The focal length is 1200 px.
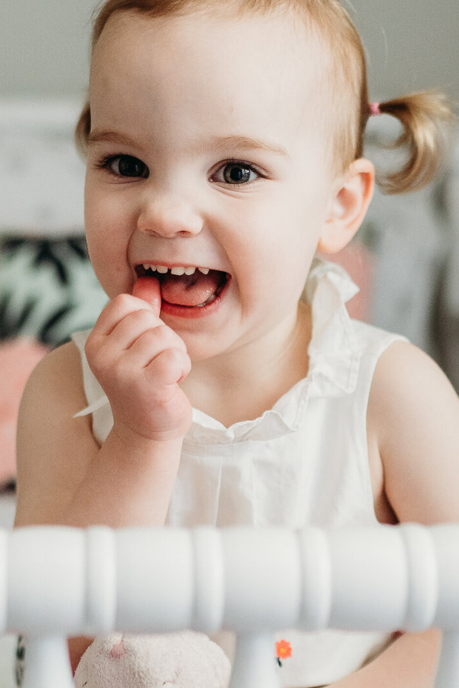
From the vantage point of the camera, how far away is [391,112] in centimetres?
83

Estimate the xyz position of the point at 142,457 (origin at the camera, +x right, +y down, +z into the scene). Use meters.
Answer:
(-0.05, 0.06, 0.62)

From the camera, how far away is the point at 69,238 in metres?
1.61

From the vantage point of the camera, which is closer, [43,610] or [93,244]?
[43,610]

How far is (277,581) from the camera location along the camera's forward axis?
45cm

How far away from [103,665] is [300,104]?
338 millimetres

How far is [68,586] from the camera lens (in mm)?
442

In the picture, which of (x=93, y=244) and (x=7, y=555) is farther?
(x=93, y=244)

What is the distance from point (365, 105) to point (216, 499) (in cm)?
28

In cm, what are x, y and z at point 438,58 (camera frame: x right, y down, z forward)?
(35, -48, 200)

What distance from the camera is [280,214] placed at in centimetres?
69

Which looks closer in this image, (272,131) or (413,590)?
(413,590)

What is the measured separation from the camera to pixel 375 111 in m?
0.81

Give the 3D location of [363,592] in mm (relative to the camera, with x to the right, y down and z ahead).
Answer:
(49, 92, 448)

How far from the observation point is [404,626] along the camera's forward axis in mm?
456

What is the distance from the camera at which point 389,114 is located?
0.83 meters

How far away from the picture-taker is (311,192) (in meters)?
0.72

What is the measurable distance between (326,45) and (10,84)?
1320mm

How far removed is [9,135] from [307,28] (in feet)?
3.83

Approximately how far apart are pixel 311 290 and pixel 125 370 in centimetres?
29

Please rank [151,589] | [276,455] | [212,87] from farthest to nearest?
1. [276,455]
2. [212,87]
3. [151,589]

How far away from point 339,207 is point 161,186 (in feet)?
0.54

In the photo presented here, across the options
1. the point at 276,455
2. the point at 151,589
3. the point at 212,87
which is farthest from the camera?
the point at 276,455
